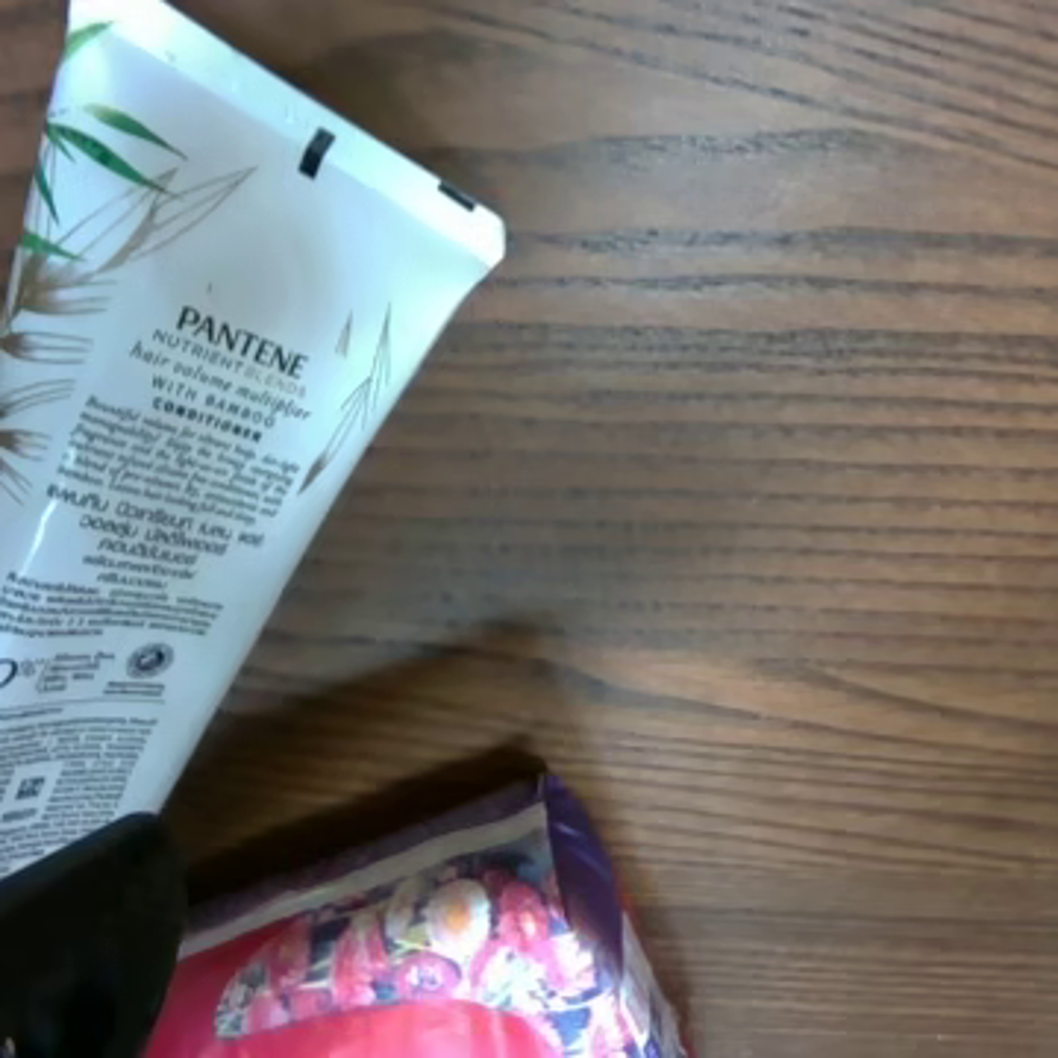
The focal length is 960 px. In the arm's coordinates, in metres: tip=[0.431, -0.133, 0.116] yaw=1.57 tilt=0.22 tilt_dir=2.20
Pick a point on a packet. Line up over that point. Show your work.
Packet: at (445, 944)
Going straight down, the gripper lands at: (559, 509)
Error right in the image ≈ -0.028 m
Error up in the image ≈ -0.069 m
Image right, in the arm's axes = (cos(yaw), sin(yaw)) = (cos(1.57), sin(1.57)) = (0.001, 1.000)
Image up, in the arm's axes = (-sin(yaw), cos(yaw)) = (-1.000, 0.001)
Move = error right * image right + error up * image up = -0.028 * (0.001, 1.000) + (-0.069) * (-1.000, 0.001) = (0.069, -0.028) m
New position = tip + move = (0.431, -0.133) + (0.069, -0.028) = (0.500, -0.161) m
Distance to move = sqrt(0.069^2 + (-0.028)^2) = 0.074 m
Lined up before moving (within 0.02 m)? 0.074 >= 0.02, so no
